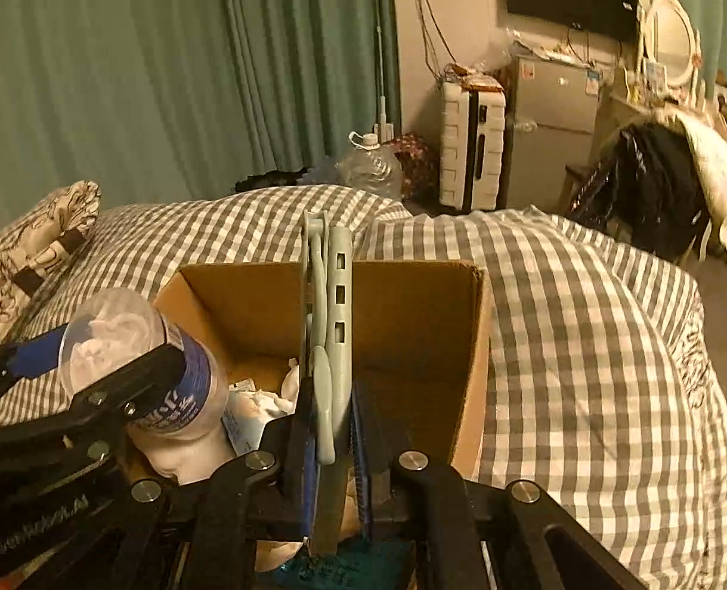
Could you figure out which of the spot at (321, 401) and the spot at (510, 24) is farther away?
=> spot at (510, 24)
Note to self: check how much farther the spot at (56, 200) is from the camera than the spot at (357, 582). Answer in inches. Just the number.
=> 10.2
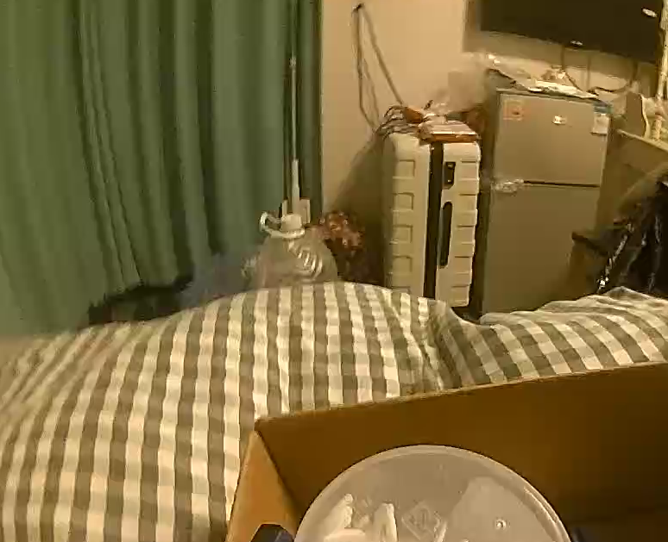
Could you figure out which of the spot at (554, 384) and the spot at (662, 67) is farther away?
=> spot at (662, 67)
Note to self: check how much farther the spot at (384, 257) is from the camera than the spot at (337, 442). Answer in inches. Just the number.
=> 63.2
